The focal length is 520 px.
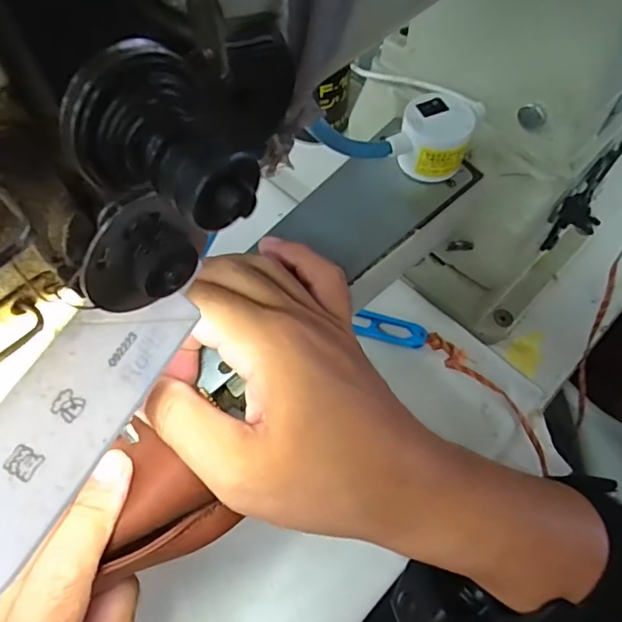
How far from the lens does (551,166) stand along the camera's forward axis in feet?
0.96

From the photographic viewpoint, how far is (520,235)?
0.32m

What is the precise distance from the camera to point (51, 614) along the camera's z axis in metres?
0.17

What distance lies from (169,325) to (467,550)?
0.468 ft

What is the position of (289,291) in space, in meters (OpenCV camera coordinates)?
(-0.009, -0.008, 0.230)

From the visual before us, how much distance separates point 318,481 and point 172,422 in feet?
0.20

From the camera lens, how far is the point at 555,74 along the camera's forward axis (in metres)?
0.26

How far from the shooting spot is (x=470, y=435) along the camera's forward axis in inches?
14.44

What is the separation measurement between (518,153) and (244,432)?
223 millimetres

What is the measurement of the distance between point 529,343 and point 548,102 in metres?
0.20

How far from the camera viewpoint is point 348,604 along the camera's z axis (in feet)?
1.01

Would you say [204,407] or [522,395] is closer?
[204,407]

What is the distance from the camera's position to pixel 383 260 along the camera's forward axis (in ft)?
0.90

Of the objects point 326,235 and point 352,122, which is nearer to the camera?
point 326,235

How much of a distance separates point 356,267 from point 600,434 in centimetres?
54.5

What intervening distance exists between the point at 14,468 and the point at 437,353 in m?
0.32

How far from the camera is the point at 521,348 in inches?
16.33

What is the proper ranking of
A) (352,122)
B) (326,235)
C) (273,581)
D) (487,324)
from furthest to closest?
(487,324), (352,122), (273,581), (326,235)

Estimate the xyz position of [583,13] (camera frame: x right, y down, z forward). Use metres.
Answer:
(0.123, -0.134, 0.236)

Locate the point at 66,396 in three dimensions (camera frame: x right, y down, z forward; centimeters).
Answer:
(-5.0, 1.7, 10.7)

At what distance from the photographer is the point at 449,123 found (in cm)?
27.1

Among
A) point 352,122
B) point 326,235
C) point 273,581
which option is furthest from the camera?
point 352,122

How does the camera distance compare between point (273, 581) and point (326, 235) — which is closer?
point (326, 235)
